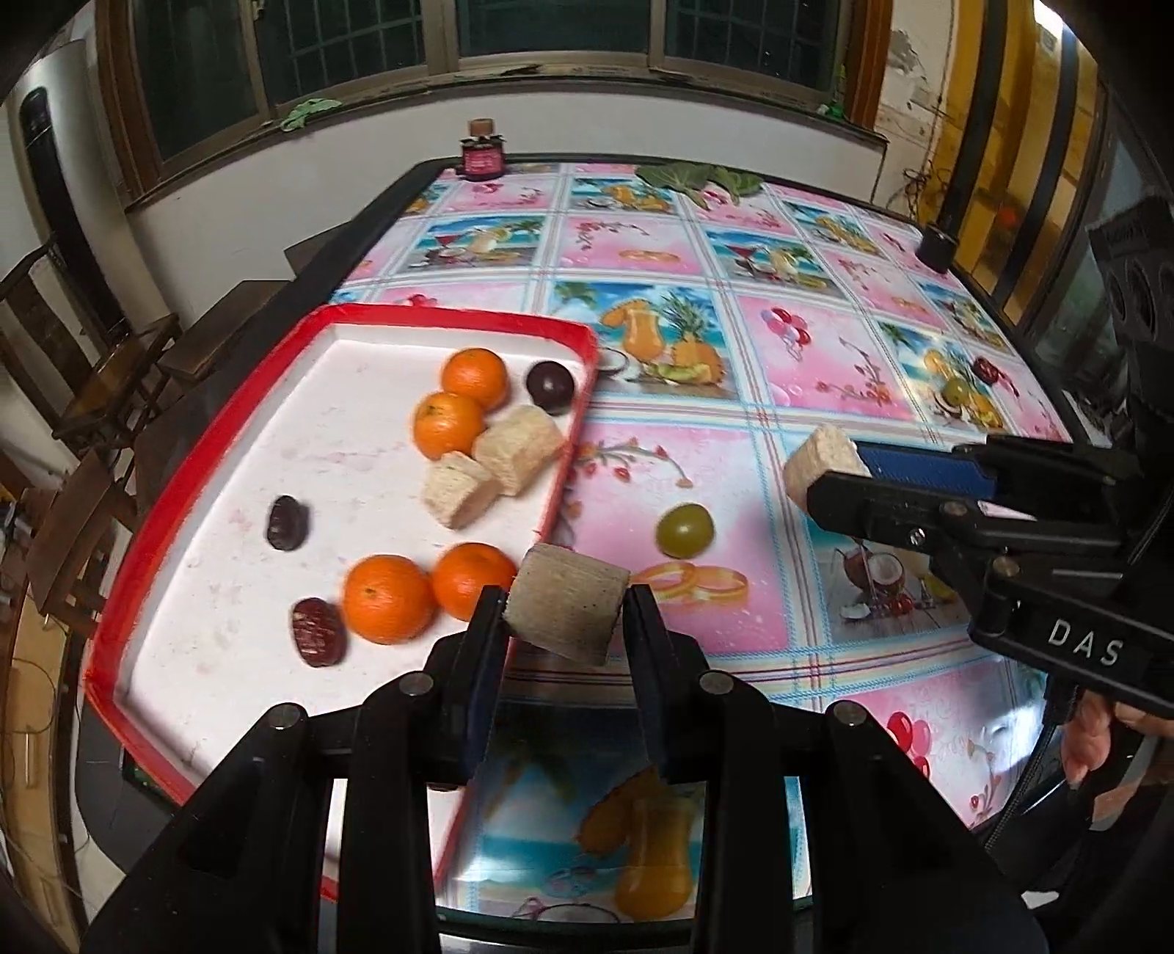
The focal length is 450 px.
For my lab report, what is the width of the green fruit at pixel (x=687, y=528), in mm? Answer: 26
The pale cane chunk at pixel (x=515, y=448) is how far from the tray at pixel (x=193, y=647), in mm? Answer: 194
